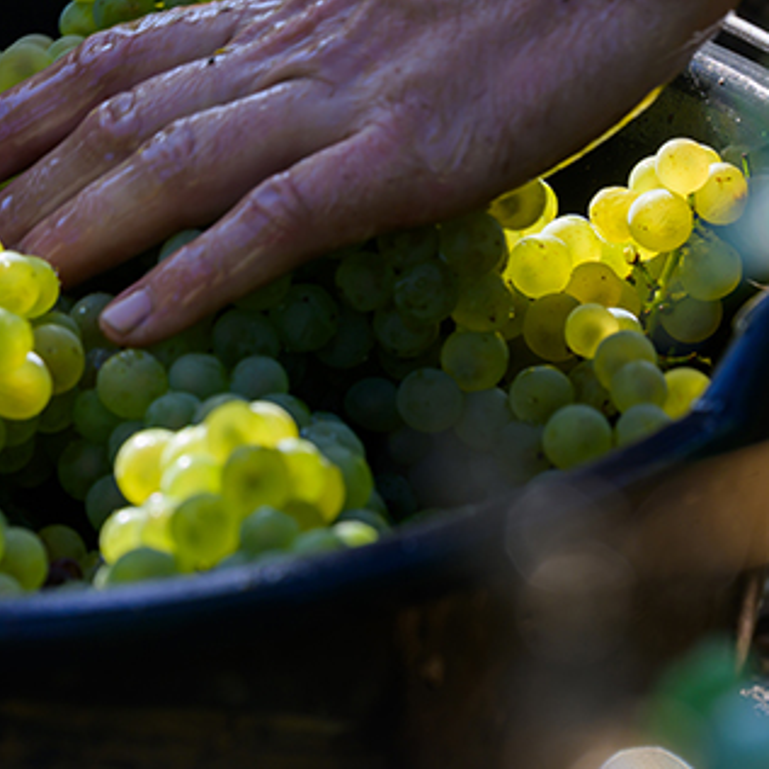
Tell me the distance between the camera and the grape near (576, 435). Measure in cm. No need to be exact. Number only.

37

